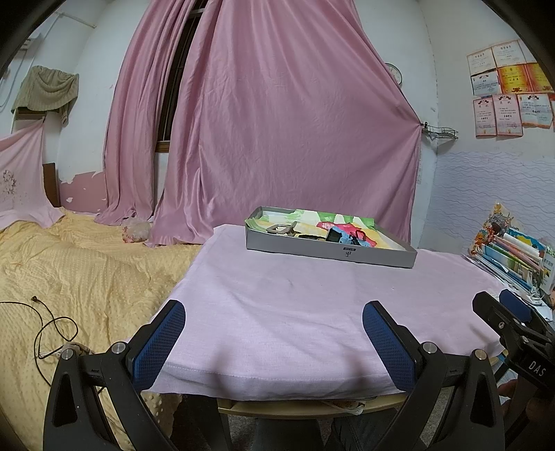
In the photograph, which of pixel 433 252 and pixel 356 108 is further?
pixel 356 108

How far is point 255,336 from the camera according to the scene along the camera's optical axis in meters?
0.177

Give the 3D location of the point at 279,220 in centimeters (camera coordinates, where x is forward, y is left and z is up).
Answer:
(55.7, -1.4, 5.6)

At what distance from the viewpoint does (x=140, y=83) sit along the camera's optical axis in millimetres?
954

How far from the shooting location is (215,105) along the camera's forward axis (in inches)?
37.83

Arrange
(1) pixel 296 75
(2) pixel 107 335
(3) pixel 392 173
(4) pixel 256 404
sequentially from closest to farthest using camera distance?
(4) pixel 256 404
(2) pixel 107 335
(1) pixel 296 75
(3) pixel 392 173

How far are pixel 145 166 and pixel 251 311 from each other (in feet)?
4.674

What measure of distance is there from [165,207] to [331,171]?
965 millimetres

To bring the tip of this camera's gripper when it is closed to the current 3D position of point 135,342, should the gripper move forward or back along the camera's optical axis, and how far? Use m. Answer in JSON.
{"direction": "back", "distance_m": 0.065}

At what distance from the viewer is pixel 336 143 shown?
1102 millimetres

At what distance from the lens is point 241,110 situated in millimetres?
1005

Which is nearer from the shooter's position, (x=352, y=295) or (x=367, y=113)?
(x=352, y=295)

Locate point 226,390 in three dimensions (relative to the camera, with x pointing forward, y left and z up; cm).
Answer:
(13.8, 3.8, -12.0)

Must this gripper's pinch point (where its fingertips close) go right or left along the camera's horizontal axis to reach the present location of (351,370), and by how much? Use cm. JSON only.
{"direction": "right", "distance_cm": 6.4}

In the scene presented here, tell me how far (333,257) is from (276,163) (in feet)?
2.882

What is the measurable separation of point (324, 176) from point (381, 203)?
39.0 centimetres

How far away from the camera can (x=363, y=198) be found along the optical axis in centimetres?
117.8

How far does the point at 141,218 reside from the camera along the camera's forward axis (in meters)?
1.288

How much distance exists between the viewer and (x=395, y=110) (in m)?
1.001

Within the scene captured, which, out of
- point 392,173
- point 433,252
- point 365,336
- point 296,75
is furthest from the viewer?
point 392,173

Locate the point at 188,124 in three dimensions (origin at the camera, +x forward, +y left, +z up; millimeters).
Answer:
(1009, 484, 665)

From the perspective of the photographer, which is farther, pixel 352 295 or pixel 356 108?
pixel 356 108

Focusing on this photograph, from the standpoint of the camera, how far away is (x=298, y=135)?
1084 millimetres

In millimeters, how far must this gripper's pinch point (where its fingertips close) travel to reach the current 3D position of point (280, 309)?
98

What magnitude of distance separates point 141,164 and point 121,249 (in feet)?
2.111

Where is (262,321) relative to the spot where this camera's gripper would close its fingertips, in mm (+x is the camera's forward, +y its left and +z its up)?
(66, 11, -42)

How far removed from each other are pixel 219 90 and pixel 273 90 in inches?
12.16
